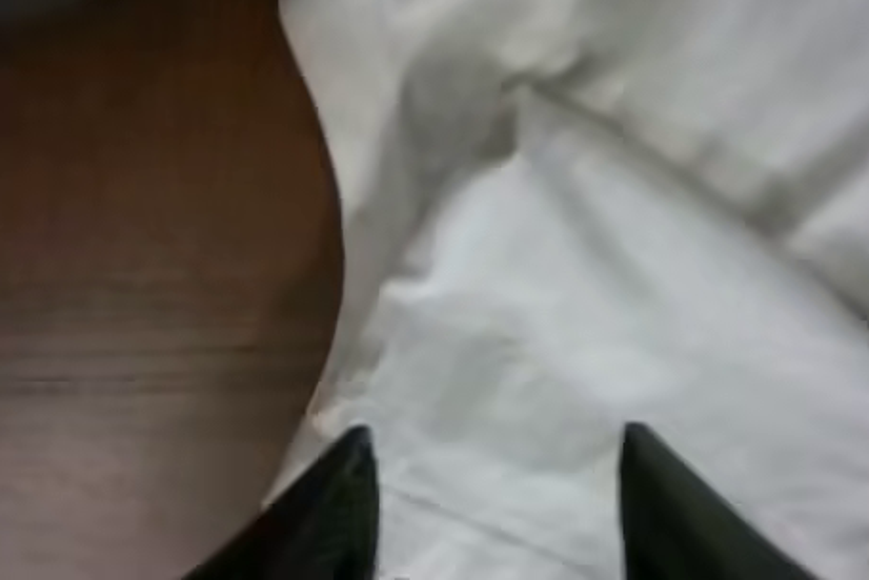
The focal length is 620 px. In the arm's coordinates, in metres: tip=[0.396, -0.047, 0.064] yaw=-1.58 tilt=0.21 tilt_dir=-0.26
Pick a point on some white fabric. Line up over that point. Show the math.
White fabric: at (608, 67)
Where the gripper would land: (485, 287)
Gap right in the picture ≈ 0.031 m
Gap up in the picture ≈ 0.060 m
Picture right, in the arm's axes = (cos(yaw), sin(yaw)) = (cos(-1.58), sin(-1.58)) = (-0.009, -1.000)
Picture up, in the arm's axes = (-sin(yaw), cos(yaw)) = (1.000, -0.009)
Move = gap right × picture right + gap up × picture up = 0.031 × (-0.009, -1.000) + 0.060 × (1.000, -0.009) = (0.060, -0.032) m
New position = tip + move = (0.396, -0.047) + (0.060, -0.032) = (0.456, -0.079) m
Distance to move = √(0.060² + (-0.032)²) = 0.068 m
Lined up to begin with (within 0.02 m)? 0.068 ≥ 0.02, so no
